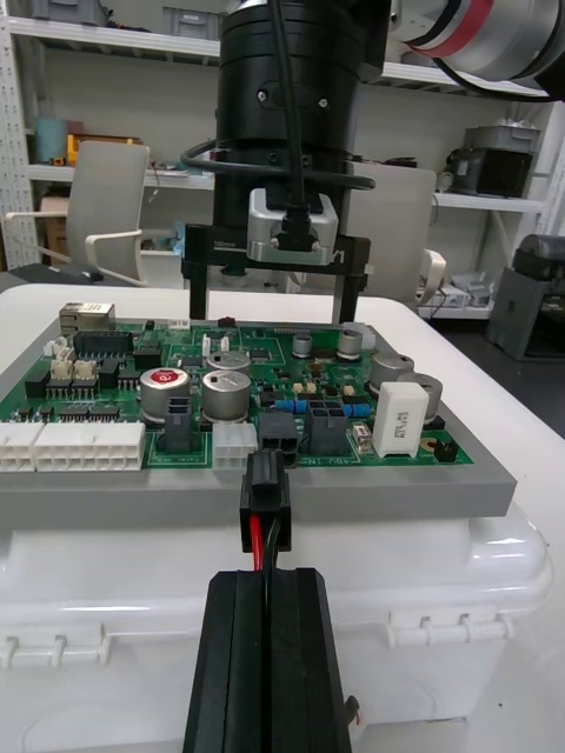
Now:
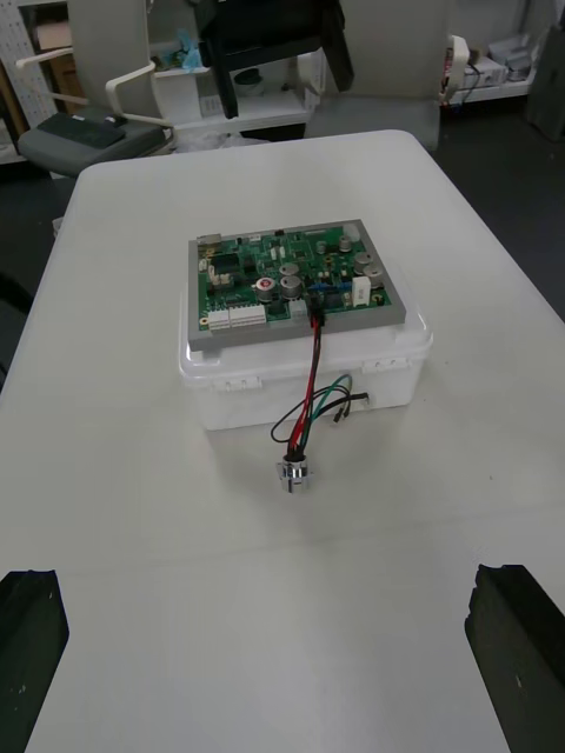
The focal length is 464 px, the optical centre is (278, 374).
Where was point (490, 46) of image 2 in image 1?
[452, 277]
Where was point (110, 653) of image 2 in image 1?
out of view
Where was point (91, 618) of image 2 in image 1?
out of view
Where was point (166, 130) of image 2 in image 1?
hidden
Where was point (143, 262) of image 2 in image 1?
hidden
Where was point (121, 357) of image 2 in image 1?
out of view
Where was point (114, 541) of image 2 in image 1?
out of view
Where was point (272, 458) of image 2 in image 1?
out of view
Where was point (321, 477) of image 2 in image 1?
out of view
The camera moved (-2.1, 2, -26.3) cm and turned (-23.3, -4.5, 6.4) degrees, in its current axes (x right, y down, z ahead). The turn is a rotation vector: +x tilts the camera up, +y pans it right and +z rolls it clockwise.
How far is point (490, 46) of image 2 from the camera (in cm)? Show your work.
Match in image 1: (452, 277)
Lens distortion: too large to triangulate
Depth by eye ≈ 279.6 cm
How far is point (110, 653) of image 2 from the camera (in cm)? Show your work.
Match in image 1: out of view, so can't triangulate
Depth by eye ≈ 37.6 cm
